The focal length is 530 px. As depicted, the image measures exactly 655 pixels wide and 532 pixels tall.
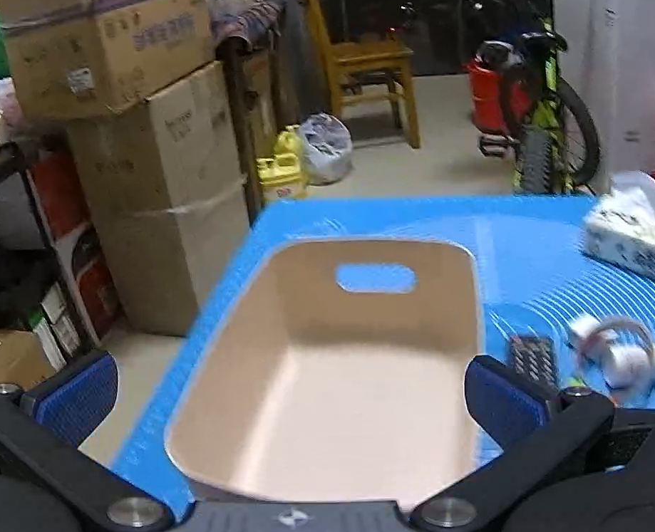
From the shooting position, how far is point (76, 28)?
840 mm

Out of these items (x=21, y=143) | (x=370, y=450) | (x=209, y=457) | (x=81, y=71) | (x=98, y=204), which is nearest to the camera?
(x=209, y=457)

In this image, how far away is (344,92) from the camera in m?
2.399

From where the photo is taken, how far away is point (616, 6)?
1.277 metres

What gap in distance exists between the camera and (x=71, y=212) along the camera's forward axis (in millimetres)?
1175

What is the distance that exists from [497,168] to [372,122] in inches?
33.14

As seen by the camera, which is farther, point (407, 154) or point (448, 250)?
point (407, 154)

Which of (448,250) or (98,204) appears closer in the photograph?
(448,250)

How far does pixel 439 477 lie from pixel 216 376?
19.9cm

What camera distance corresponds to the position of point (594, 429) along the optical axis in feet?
0.259

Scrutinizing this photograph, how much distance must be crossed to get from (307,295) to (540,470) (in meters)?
0.489

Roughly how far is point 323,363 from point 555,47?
33.31 inches

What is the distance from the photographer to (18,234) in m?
1.124

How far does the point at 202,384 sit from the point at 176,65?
0.939m

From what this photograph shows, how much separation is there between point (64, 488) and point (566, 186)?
116.2cm

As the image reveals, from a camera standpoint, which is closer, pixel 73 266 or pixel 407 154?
pixel 73 266

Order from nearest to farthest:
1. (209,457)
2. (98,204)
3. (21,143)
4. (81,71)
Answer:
(209,457) → (81,71) → (21,143) → (98,204)

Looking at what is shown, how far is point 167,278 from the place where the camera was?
1.251m

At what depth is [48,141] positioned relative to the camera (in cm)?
112.0

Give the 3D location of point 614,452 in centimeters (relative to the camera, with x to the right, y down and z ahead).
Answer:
(5.4, 3.5, 8.5)

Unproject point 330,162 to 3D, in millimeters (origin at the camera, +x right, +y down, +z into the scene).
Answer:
(12, -392, 1997)

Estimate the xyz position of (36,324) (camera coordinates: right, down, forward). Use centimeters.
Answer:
(-66.7, 14.4, 109.4)

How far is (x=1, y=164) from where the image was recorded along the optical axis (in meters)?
0.939
